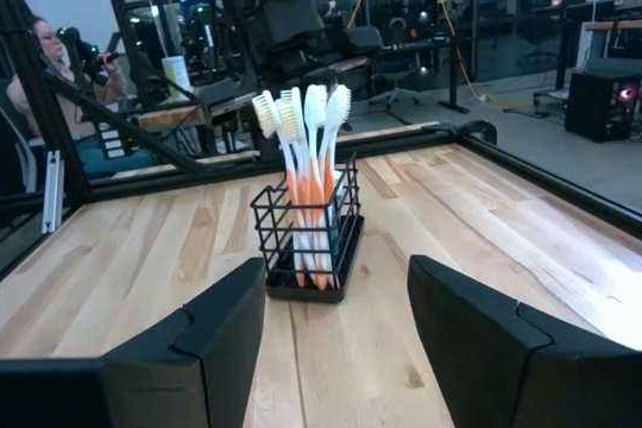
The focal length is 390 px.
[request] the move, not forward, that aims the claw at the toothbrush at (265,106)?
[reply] left 1.7 inches, up 1.0 inches
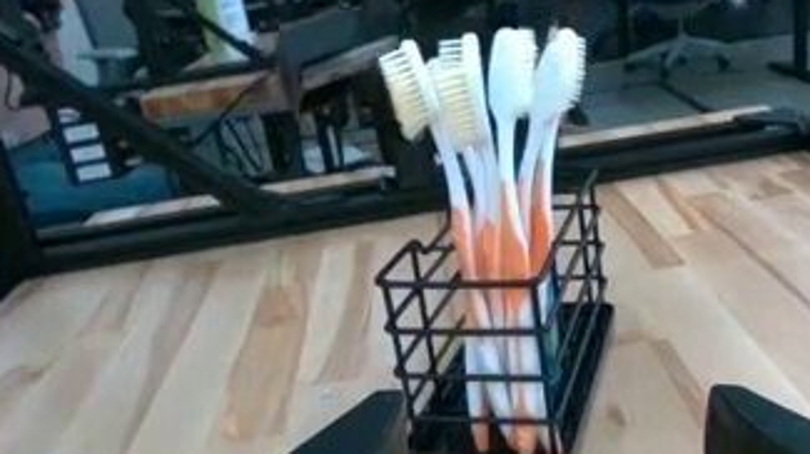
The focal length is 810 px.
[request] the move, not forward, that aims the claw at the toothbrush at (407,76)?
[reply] left 1.7 inches, up 1.0 inches
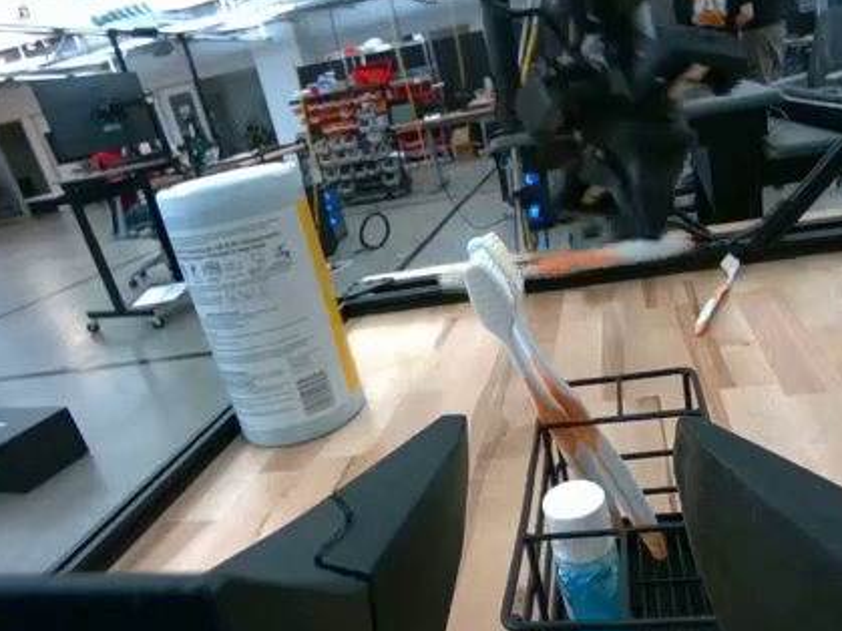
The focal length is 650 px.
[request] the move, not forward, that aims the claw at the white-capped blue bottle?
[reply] right 0.5 inches, down 3.5 inches
